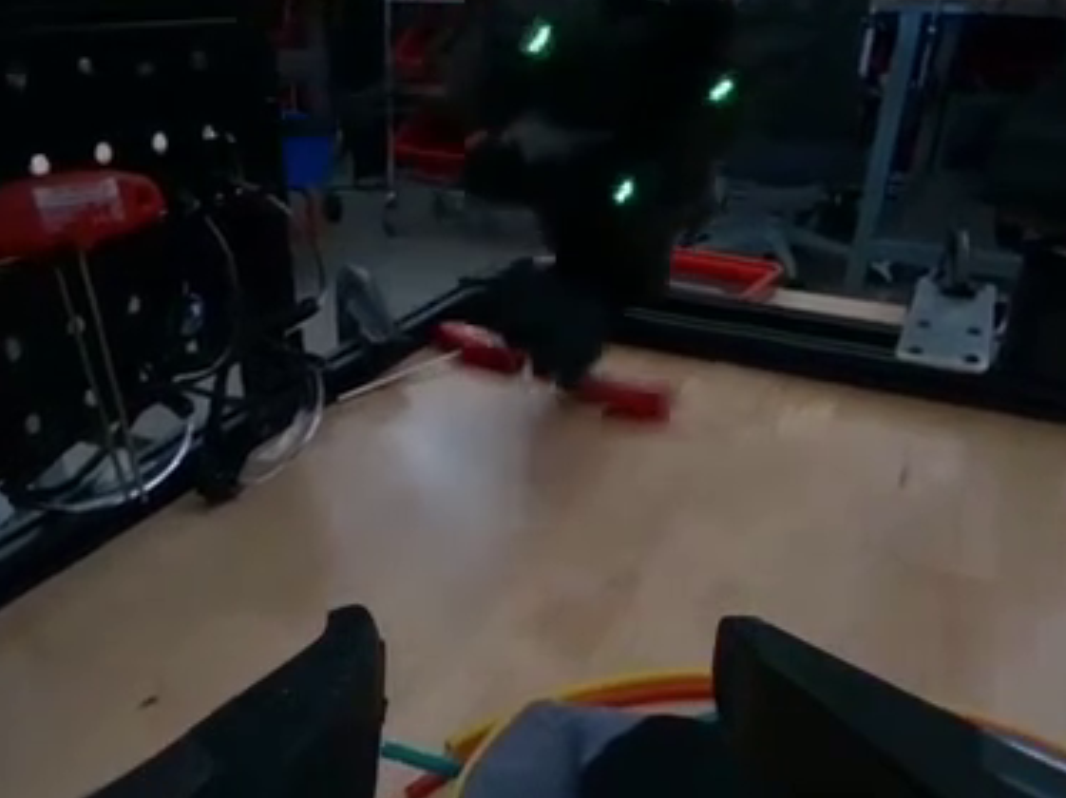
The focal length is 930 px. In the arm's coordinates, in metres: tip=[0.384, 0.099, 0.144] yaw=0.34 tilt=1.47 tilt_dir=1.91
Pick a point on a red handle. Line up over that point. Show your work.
Red handle: at (44, 215)
Going straight down, the gripper lands: below the image
Gap right in the image ≈ -0.158 m
Gap up in the image ≈ 0.236 m
Image right, in the arm's axes = (cos(yaw), sin(yaw)) = (cos(0.34), sin(0.34)) = (0.943, 0.333)
Image up, in the arm's axes = (-sin(yaw), cos(yaw)) = (-0.333, 0.943)
Move = gap right · image right + gap up · image up = -0.158 · (0.943, 0.333) + 0.236 · (-0.333, 0.943) = (-0.228, 0.170) m
New position = tip + move = (0.384, 0.099) + (-0.228, 0.170) = (0.156, 0.269) m
Length of the move = √((-0.228)² + 0.170²) = 0.284 m
Lined up before moving (within 0.02 m)? 0.284 ≥ 0.02, so no
